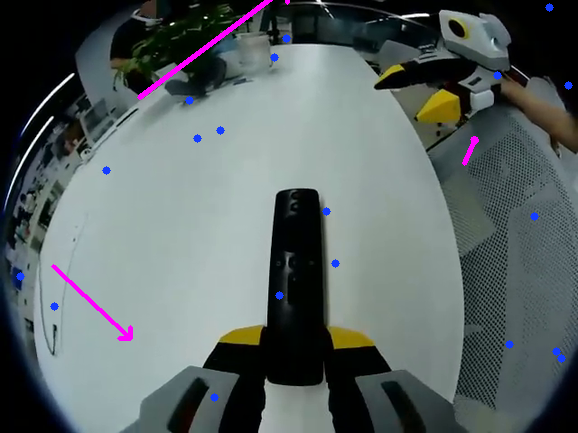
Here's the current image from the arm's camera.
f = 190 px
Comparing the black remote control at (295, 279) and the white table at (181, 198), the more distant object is the white table.
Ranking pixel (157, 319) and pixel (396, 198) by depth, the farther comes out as pixel (396, 198).
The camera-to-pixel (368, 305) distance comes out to 13.3 cm.
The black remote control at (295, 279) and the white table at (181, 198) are 16.5 cm apart.
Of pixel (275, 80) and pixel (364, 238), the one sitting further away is pixel (275, 80).
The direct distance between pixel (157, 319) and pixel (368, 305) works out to 18.6 cm.
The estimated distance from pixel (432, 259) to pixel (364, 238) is 7.1 cm.
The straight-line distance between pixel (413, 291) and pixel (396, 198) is 9.4 cm.
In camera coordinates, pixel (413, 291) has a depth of 13.4 cm.
